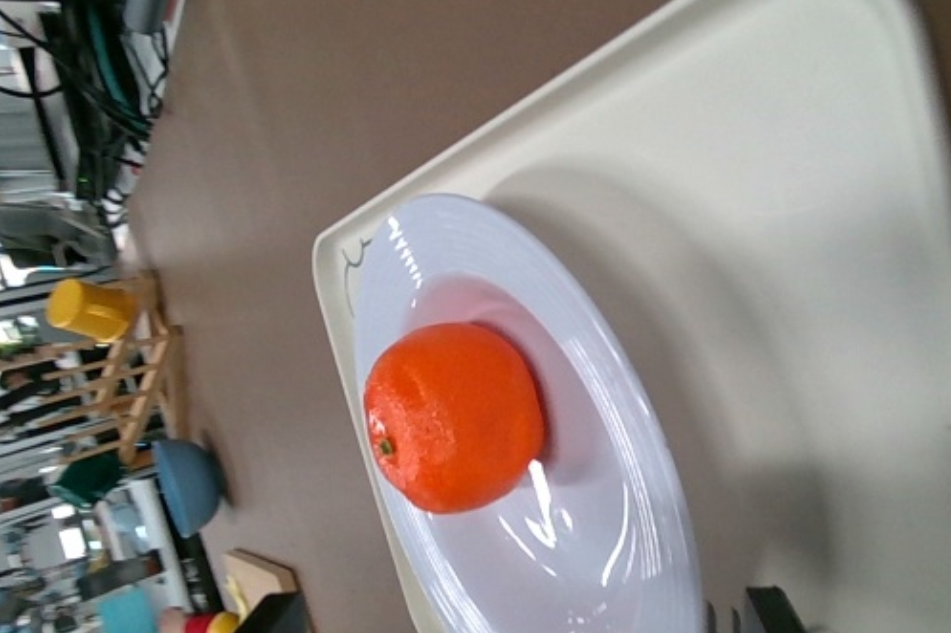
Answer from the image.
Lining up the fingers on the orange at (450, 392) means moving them 3.3 cm to the left and 2.5 cm up.
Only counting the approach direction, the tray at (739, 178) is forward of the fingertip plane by 4.4 cm.
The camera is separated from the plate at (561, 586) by 32.3 cm.
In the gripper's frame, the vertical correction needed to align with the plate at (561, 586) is 7.0 cm down.
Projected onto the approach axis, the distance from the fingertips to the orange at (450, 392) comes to 10.6 cm.
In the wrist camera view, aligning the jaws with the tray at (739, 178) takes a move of 5.5 cm to the right and 9.6 cm up.
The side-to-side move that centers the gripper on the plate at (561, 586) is 0.6 cm to the right.
